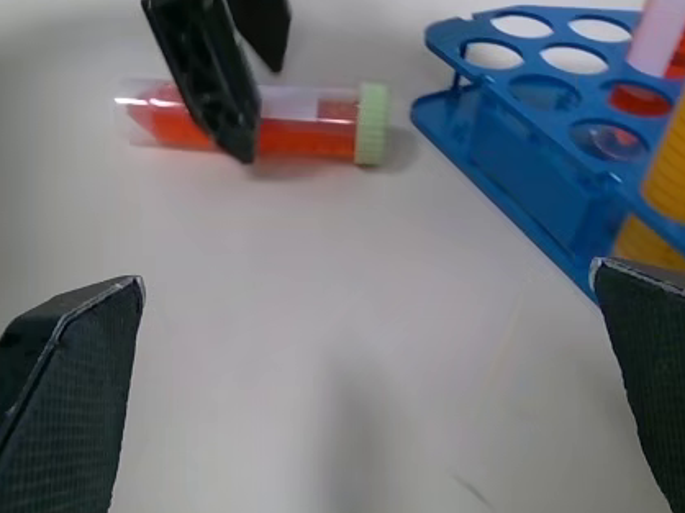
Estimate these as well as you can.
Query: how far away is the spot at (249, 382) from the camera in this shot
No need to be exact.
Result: From the lens, the spot at (249, 382) is about 20 centimeters away.
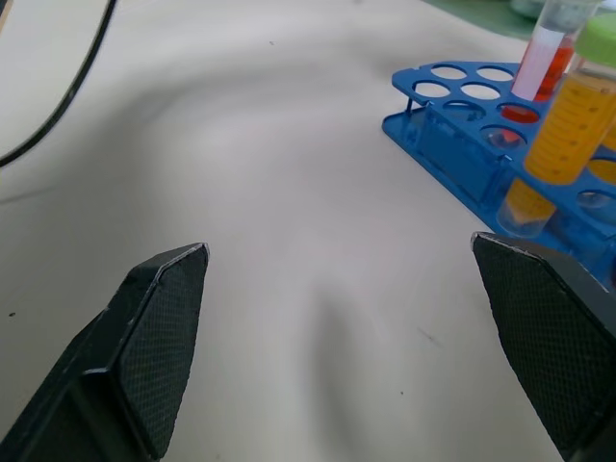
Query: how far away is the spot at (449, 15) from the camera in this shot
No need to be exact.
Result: From the lens, the spot at (449, 15) is about 50 centimeters away.
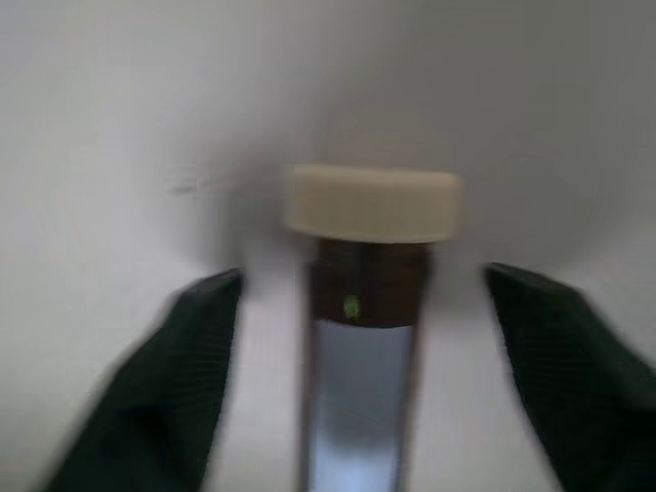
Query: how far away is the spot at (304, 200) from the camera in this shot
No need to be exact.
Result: From the lens, the spot at (304, 200) is about 8 centimeters away.
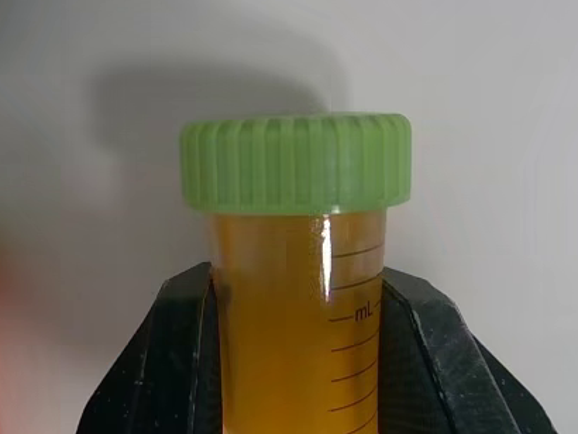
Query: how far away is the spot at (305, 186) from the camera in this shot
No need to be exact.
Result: From the lens, the spot at (305, 186) is about 8 centimeters away.
